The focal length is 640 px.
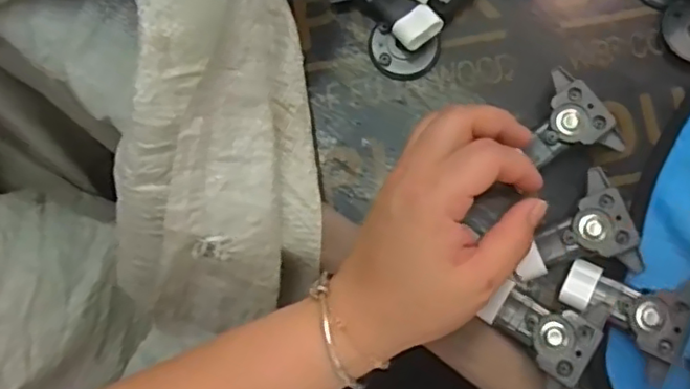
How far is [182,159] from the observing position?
1.075ft

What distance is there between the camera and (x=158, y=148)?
0.335 metres

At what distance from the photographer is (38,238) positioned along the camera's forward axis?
62.9 cm

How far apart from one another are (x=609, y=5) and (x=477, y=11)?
8.0 cm

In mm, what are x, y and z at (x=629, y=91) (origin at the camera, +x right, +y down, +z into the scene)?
(167, -60, 350)

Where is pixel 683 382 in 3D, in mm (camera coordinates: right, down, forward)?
(177, 98, 324)

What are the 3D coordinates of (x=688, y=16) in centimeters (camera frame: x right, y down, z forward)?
(20.5, -10.6, 34.7)

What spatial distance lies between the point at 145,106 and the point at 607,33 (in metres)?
0.258

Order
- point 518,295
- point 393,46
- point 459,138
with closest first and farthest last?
point 459,138, point 518,295, point 393,46

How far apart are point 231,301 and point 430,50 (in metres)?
0.185

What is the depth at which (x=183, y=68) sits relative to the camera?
32.8 cm

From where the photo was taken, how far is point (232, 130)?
0.340m

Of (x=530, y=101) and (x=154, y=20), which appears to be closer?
(x=154, y=20)

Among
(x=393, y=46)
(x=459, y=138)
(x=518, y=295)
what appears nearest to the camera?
(x=459, y=138)

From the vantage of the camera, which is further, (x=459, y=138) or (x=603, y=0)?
(x=603, y=0)

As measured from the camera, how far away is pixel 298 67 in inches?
14.92

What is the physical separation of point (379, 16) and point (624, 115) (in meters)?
0.156

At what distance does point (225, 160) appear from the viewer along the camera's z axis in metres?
0.343

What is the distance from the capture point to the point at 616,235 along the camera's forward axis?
0.319m

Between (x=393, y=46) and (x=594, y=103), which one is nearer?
(x=594, y=103)

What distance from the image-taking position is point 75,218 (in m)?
0.650

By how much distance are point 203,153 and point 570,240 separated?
0.632 ft

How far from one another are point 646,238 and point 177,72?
10.25 inches
